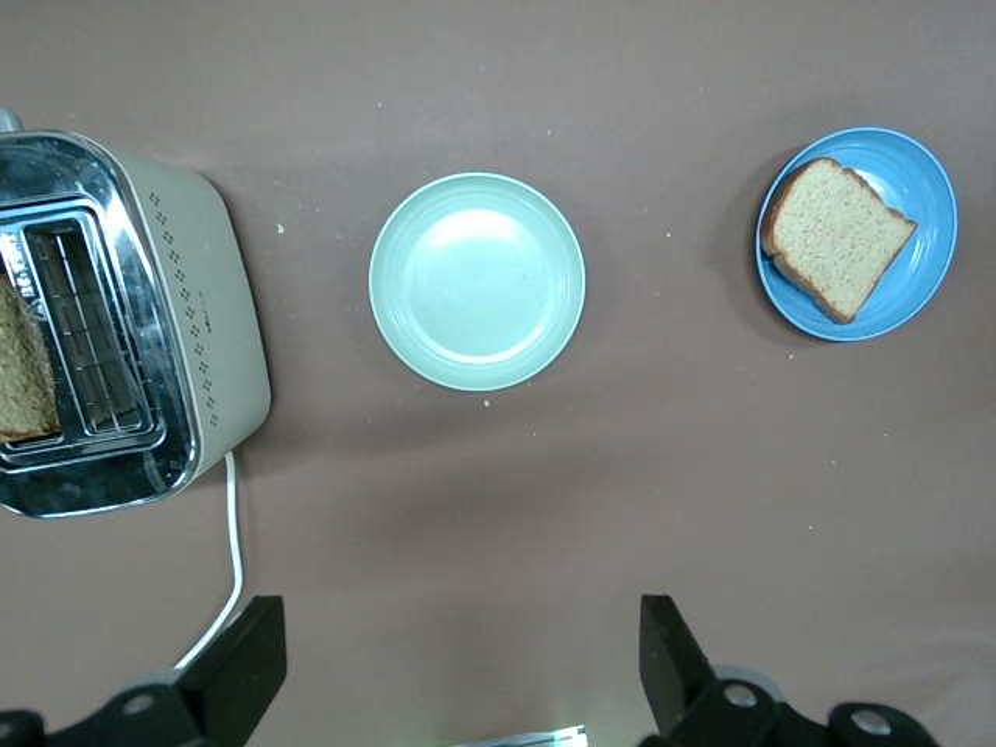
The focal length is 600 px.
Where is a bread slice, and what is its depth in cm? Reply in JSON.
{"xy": [831, 234], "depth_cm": 55.4}
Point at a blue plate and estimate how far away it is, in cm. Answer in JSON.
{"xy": [900, 170], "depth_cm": 57.2}
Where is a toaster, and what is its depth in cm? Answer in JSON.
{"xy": [122, 260], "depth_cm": 38.0}
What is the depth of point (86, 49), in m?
0.517
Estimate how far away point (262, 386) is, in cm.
54.8
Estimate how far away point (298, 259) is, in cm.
56.2
